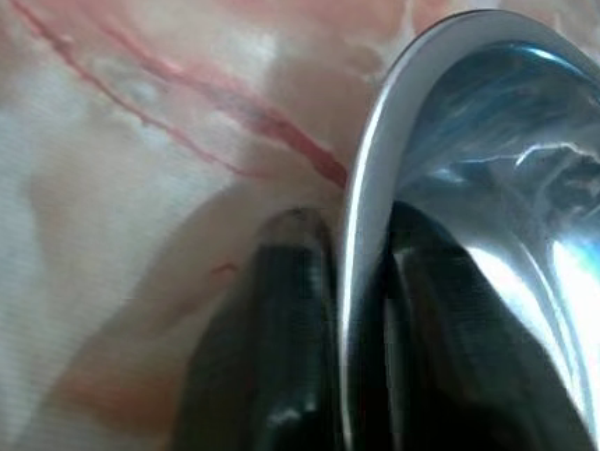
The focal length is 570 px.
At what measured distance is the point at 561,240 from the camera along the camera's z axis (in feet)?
0.58

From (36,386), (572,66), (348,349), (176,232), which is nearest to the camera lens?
(348,349)

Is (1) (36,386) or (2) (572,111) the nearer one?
(1) (36,386)

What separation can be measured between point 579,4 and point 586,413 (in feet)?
0.72

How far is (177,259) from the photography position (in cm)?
11.4

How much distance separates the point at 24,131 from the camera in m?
0.10

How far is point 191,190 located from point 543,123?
3.97 inches

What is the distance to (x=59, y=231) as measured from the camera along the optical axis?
4.01 inches

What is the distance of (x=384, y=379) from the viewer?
0.07 metres

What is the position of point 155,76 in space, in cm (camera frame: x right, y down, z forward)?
(-3.2, -3.3, 12.5)

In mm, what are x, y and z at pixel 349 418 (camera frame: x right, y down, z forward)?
(6, 22, 67)

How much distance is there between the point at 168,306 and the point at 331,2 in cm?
10.9

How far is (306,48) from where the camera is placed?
0.512 ft

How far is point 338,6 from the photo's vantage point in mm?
171

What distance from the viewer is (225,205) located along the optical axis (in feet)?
0.41

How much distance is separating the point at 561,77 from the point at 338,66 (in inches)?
2.37

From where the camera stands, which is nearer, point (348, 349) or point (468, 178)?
point (348, 349)

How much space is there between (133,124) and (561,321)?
0.463 feet

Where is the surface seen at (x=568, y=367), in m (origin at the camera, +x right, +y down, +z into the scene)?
(0.083, 0.044, 0.177)

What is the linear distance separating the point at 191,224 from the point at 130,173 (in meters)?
0.02

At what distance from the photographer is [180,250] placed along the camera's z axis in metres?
0.11

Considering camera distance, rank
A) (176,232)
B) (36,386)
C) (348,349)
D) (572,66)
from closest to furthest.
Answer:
(348,349) → (36,386) → (176,232) → (572,66)
